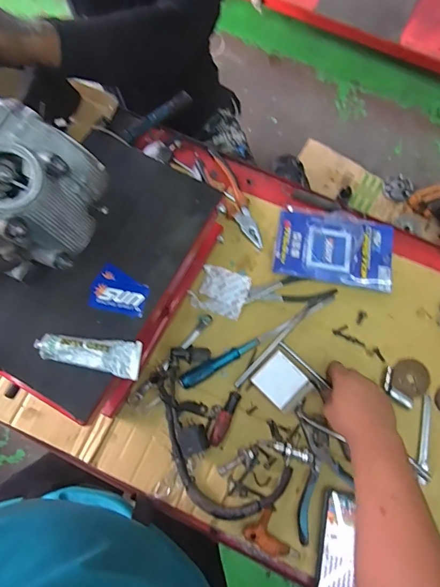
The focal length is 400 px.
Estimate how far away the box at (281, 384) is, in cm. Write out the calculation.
Endpoints: (263, 364), (301, 401)
True size: about 8.5 cm
Size in pixels = sqrt((301 - 263)^2 + (401 - 364)^2) = 53 px
Distance = focal length * true size / size in pixels = 400 * 8.5 / 53 = 64.2 cm
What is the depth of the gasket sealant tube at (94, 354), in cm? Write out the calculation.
Endpoints: (33, 345), (140, 360)
True size: about 13.3 cm
Size in pixels = sqrt((140 - 33)^2 + (360 - 345)^2) = 108 px
Distance = focal length * true size / size in pixels = 400 * 13.3 / 108 = 49.3 cm
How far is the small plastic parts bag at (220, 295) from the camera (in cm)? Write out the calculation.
Endpoints: (190, 291), (242, 309)
True size: about 9.3 cm
Size in pixels = sqrt((242 - 190)^2 + (309 - 291)^2) = 55 px
Distance = focal length * true size / size in pixels = 400 * 9.3 / 55 = 67.6 cm
